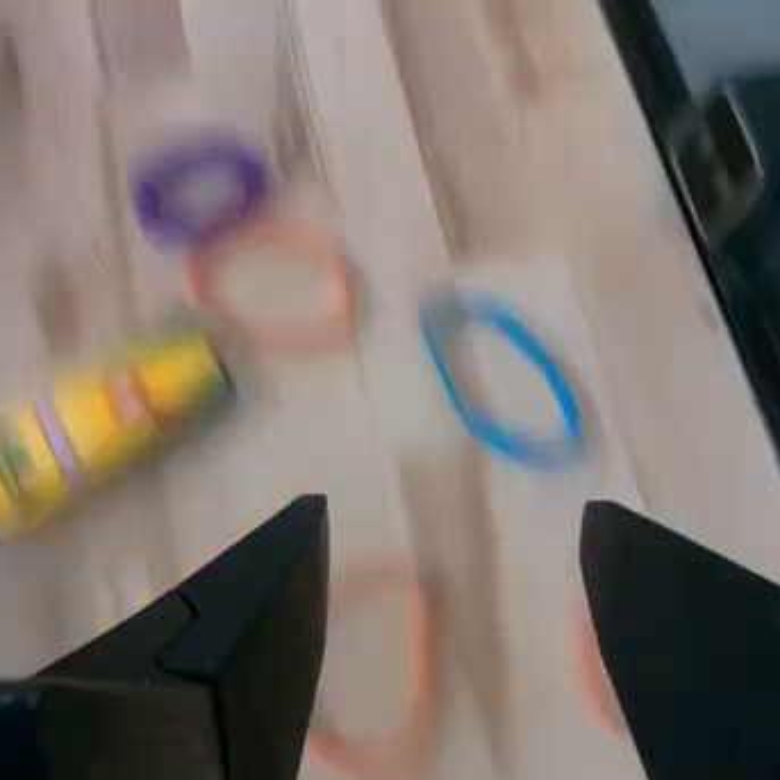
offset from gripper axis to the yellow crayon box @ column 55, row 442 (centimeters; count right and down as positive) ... [-12.9, 4.3]
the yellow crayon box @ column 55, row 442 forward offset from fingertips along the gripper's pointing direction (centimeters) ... 14.5
